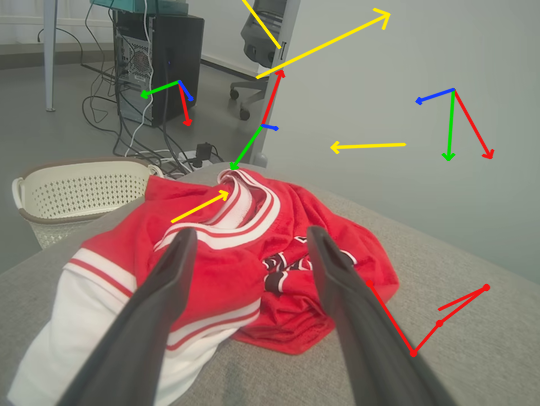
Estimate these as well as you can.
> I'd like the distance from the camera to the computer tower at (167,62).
121.3 centimeters
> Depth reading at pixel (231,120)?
189.2 centimeters
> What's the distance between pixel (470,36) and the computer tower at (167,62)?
113.3 centimeters
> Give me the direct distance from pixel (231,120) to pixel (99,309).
185.5 centimeters
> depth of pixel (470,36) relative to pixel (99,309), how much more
32.1 centimeters
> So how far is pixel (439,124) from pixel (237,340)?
56.3 centimeters
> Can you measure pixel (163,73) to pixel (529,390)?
140.3 centimeters
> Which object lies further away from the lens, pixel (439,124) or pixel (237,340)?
pixel (439,124)
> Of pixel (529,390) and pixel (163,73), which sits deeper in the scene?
pixel (163,73)
